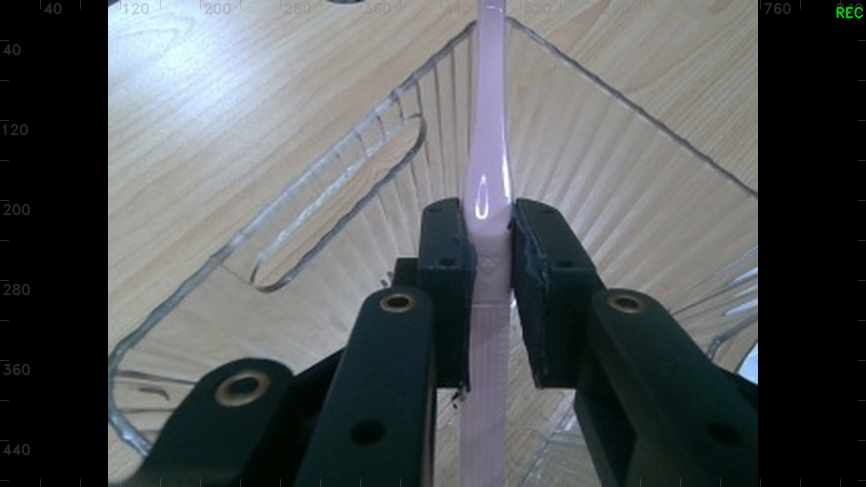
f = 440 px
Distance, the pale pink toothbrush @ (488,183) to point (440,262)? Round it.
Roughly 0.02 m.
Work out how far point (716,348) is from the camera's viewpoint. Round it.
Roughly 0.18 m from the viewpoint.
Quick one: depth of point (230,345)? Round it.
Roughly 0.19 m.
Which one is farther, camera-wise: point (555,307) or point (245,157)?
Probably point (245,157).
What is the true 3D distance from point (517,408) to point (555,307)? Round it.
Straight line: 0.11 m.
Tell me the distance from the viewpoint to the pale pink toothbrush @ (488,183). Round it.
It's about 0.09 m away.
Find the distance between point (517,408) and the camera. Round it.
Estimated at 0.18 m.
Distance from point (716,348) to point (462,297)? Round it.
Around 0.16 m, point to point.
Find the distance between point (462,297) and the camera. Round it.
The camera is 0.08 m from point (462,297).
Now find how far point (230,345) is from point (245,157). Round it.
Roughly 0.10 m.
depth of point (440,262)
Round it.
It's roughly 0.08 m from the lens.
